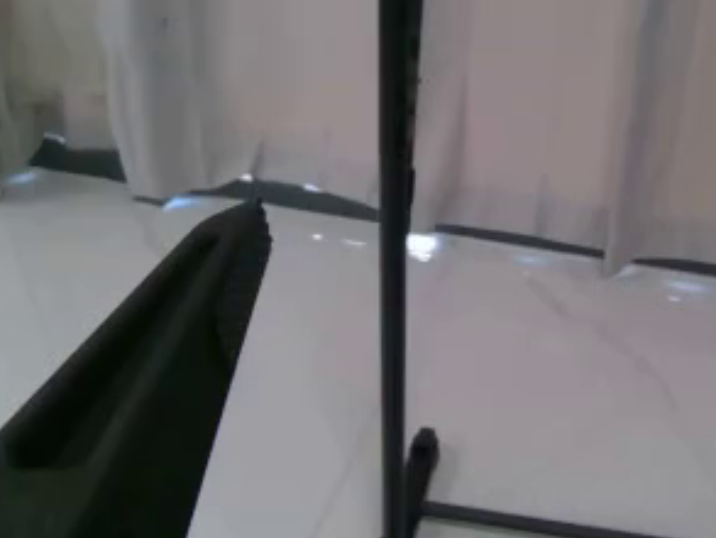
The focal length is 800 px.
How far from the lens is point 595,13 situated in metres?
1.323

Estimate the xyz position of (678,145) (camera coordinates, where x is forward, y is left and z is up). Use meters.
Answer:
(1.400, -0.598, 0.231)

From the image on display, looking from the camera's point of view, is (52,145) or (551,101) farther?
(52,145)

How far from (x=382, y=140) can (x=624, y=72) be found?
911mm

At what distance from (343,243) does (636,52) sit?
66.5 centimetres

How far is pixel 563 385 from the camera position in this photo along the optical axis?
1223 mm

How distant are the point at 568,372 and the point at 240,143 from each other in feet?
2.796

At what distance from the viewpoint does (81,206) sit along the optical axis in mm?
1704

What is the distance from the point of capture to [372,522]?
1.011 meters

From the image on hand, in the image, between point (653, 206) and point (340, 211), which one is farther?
point (340, 211)

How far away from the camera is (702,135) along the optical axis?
4.516 feet

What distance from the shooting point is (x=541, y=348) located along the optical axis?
1.303m

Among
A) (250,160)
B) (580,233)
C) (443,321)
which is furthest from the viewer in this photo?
(250,160)

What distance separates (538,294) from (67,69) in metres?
1.067

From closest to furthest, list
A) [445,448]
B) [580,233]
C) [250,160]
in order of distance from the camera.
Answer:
[445,448], [580,233], [250,160]

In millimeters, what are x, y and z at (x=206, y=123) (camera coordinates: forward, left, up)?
(1692, 297, 297)

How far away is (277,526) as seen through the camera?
1010 mm

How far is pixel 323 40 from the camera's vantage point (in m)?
1.523

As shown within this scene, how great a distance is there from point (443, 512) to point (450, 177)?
0.751 meters

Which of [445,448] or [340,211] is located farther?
[340,211]

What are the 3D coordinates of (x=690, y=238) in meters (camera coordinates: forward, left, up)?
(1.469, -0.651, 0.059)

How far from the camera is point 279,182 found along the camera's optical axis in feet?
5.664

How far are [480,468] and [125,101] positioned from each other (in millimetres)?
994
